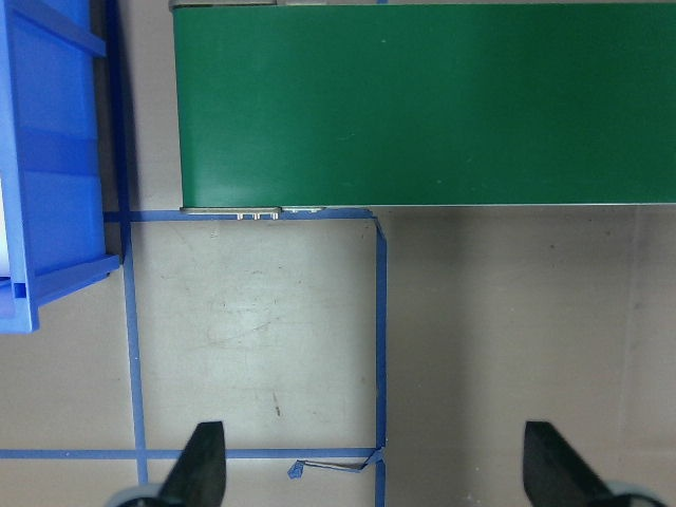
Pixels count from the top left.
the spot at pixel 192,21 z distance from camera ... 0.369 metres
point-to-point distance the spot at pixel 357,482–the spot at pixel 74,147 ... 0.408 metres
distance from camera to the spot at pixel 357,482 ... 0.496 metres
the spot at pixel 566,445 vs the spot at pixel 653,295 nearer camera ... the spot at pixel 566,445
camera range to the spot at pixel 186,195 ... 0.390 metres
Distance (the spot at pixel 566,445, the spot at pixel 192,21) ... 0.371 metres
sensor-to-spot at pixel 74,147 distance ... 0.406 metres
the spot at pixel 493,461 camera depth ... 0.493 metres
